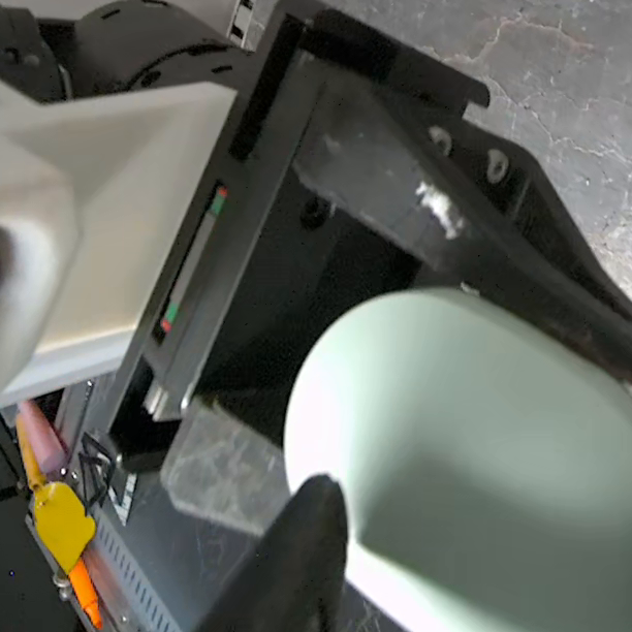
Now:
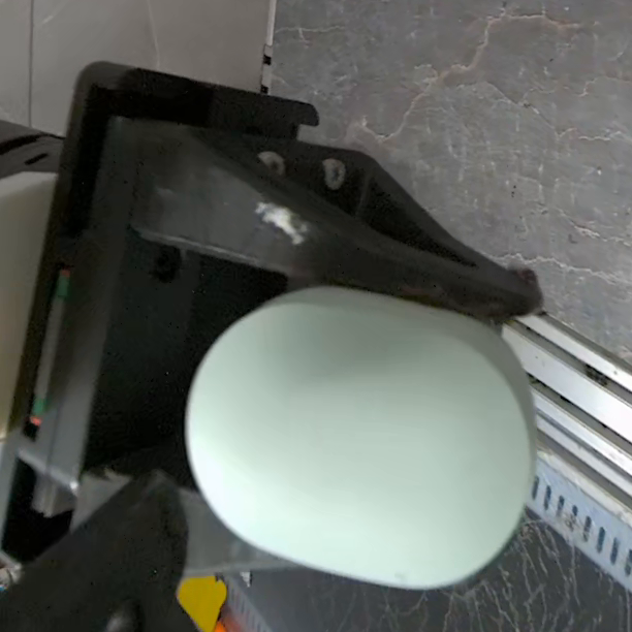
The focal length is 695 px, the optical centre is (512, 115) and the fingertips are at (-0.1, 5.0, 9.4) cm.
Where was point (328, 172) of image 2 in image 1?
[491, 164]
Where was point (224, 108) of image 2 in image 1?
[404, 69]
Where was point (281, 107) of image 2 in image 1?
[456, 81]
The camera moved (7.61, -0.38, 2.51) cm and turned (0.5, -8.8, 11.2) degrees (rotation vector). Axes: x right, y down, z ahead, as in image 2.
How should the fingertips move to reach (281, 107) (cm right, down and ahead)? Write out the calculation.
Same point in image 1: (456, 81)
Lens distortion: small
With the camera's turn undone = (456, 81) rotated by (-0.5, 8.8, -11.2) degrees = (557, 88)
Disparity in x = 557 − 281 = 276 px
Pixels from centre = 557 − 512 = 45 px
Depth = (focal length × move right − pixels from centre × move ahead) ÷ disparity = (695 × 7.61 − 45 × 2.51) ÷ 276 = (5288.95 − 112.95) ÷ 276 = 5176 ÷ 276 = 18.8 cm
Right of the camera = (x − centre x) × depth ÷ focal length = (281 − 512) × 18.8 ÷ 695 = -6.2 cm
Down from the camera = (y − centre y) × depth ÷ focal length = (107 − 115) × 18.8 ÷ 695 = -0.2 cm
Offset = (right, down, depth) − fingertips = (-6.2, -0.2, 18.8) − (-0.1, 5.0, 9.4) = (-6.1, -5.2, 9.4) cm
Between the fingers? no
